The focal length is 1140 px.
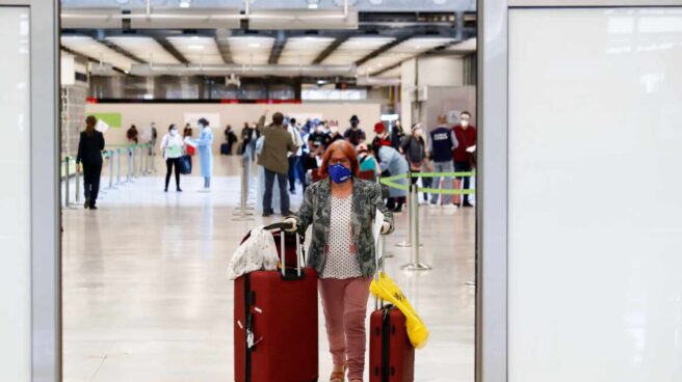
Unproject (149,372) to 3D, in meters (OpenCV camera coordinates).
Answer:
(-1.26, 1.20, 7.53)

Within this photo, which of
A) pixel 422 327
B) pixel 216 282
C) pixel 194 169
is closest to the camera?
pixel 422 327

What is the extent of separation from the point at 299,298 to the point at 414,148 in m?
14.4

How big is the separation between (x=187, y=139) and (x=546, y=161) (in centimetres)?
2534

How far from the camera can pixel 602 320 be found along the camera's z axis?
4.82m

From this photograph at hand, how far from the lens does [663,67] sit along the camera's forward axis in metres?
4.71

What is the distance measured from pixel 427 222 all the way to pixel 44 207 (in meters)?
14.2

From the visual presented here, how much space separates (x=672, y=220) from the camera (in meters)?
4.79

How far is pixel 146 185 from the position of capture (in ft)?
94.7

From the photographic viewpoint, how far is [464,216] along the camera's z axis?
19812 mm

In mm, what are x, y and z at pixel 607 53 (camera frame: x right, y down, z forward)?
(1097, -567, 4703)

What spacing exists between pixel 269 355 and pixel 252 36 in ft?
92.2

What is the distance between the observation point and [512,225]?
4.73 metres

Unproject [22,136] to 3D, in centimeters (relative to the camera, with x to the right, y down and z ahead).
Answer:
(-130, -22, 467)

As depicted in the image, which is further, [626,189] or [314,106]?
[314,106]

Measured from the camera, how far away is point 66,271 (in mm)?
12555

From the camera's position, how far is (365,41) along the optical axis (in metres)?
34.7

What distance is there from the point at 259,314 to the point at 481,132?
8.23ft

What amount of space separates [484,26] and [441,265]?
346 inches

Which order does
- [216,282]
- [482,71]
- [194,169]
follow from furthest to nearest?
[194,169] > [216,282] > [482,71]

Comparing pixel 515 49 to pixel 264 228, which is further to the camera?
pixel 264 228

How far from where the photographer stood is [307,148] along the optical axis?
25.6m

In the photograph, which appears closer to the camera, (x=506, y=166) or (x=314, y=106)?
(x=506, y=166)
